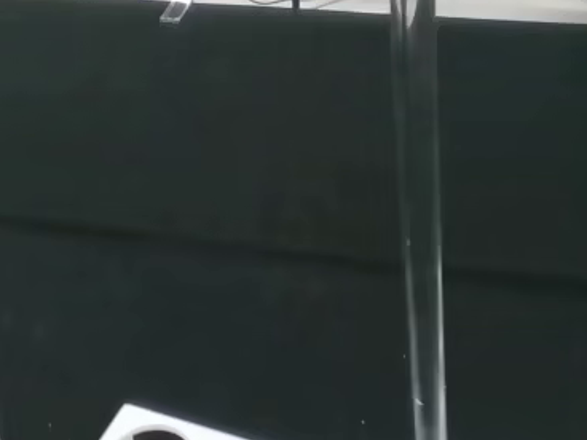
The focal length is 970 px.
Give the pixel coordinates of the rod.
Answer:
(420, 157)

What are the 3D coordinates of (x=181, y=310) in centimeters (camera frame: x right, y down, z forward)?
(-6.5, 5.2, 56.3)

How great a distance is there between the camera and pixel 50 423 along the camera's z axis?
0.497 m

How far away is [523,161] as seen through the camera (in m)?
0.675

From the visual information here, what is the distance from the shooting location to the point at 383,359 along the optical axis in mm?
528

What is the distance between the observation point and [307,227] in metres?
0.621

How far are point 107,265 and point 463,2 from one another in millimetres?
2135

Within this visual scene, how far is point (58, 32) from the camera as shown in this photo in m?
0.845

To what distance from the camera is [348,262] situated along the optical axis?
0.594m

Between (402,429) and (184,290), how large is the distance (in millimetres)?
159

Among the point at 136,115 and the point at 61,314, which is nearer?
the point at 61,314

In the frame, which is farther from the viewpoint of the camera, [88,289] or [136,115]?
[136,115]

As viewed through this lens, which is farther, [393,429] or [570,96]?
[570,96]

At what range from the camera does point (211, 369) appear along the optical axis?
1.722 feet

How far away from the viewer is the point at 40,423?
19.56 inches

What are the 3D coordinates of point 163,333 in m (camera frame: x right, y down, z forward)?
(-0.073, 0.064, 0.546)

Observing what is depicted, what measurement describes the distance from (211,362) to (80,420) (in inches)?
2.98

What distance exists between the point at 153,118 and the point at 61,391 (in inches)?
10.80
